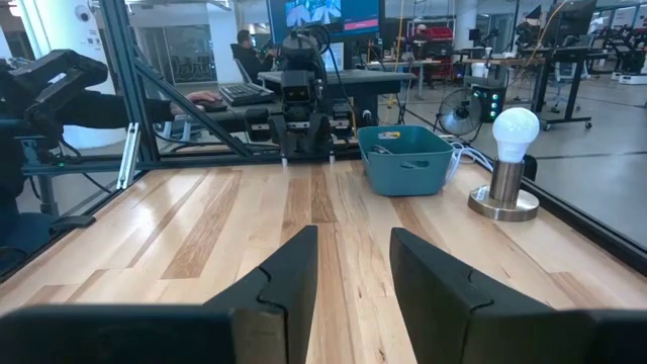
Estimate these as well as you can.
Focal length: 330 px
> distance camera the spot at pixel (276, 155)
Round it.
Looks like 75cm.
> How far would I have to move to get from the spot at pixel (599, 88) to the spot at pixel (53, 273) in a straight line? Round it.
About 684cm, straight-line.
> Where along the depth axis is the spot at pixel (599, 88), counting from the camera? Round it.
Depth: 513cm.
